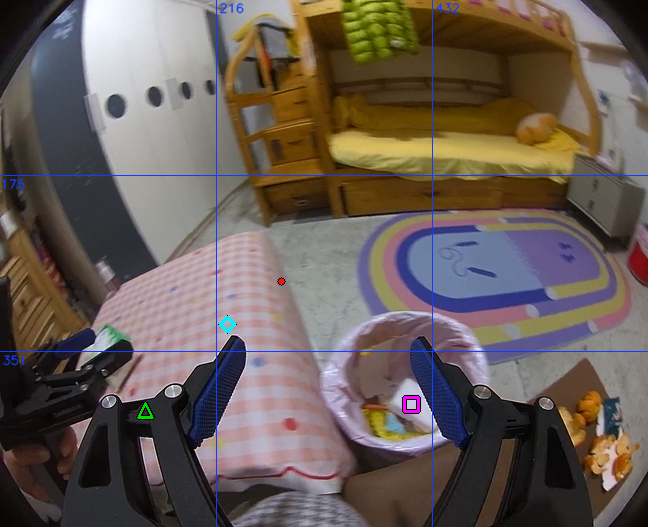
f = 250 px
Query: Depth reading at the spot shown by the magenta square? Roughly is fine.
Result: Roughly 0.39 metres
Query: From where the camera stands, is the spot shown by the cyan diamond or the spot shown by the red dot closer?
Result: The spot shown by the cyan diamond
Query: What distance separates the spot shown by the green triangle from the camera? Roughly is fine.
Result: Roughly 0.06 metres
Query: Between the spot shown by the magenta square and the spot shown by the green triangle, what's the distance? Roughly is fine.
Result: Roughly 0.44 metres
